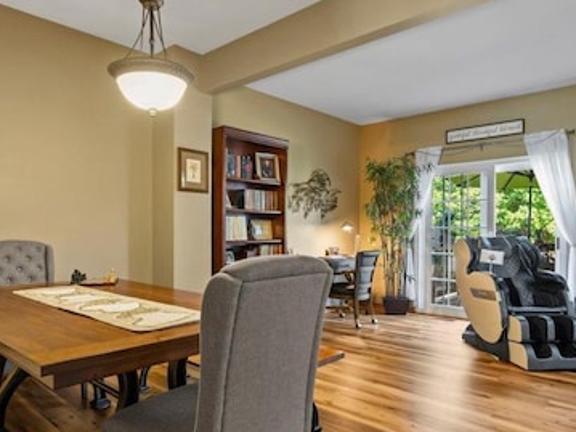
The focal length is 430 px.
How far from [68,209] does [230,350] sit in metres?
2.92

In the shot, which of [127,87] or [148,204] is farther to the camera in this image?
[148,204]

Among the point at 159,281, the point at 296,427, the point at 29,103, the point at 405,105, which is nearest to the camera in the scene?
the point at 296,427

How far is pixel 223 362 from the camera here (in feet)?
3.42

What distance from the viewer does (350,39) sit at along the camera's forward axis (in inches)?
115

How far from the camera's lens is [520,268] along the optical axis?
12.6ft

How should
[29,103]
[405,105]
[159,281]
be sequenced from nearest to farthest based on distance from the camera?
[29,103] → [159,281] → [405,105]

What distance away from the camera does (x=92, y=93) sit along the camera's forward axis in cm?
364

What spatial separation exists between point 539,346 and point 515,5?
8.29ft

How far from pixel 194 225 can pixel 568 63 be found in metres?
3.75

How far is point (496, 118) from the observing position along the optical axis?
16.9 feet

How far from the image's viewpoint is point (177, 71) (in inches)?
88.2

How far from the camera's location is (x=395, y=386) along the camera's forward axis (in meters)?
2.92

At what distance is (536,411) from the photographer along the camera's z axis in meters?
2.47

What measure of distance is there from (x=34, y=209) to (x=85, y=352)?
8.26 ft

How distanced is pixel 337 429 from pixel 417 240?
3.89 metres

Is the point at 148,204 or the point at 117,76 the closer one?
the point at 117,76

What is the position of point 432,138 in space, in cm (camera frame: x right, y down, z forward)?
(188, -97, 567)

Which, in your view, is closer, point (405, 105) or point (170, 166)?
point (170, 166)

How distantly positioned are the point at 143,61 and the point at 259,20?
4.90 ft

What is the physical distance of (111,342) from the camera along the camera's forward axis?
130 cm

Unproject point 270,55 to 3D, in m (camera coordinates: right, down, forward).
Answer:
(-0.13, -1.21, 3.45)

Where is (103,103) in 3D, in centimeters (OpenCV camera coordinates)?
(-151, -90, 370)
